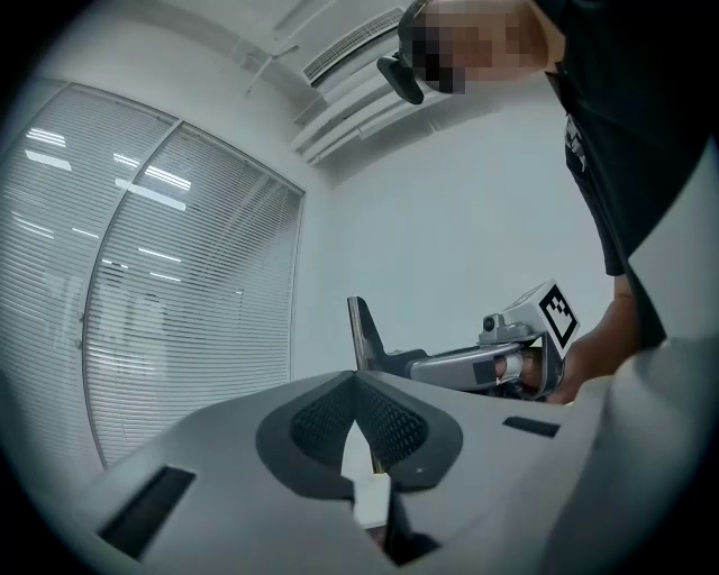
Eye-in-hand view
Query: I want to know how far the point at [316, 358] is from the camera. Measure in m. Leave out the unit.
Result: 1.153
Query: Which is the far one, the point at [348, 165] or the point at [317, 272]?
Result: point at [348, 165]
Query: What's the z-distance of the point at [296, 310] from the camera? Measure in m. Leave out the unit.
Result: 1.108
